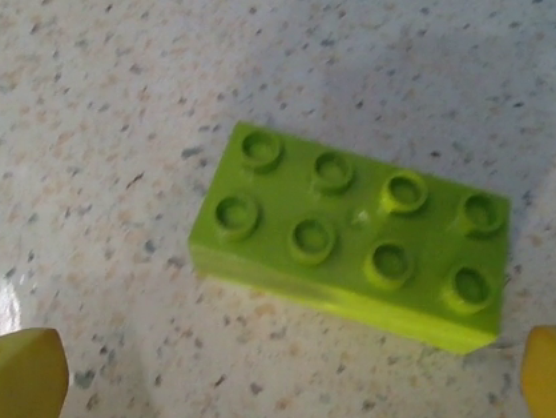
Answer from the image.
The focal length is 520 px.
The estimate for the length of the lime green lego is 6.2 cm.
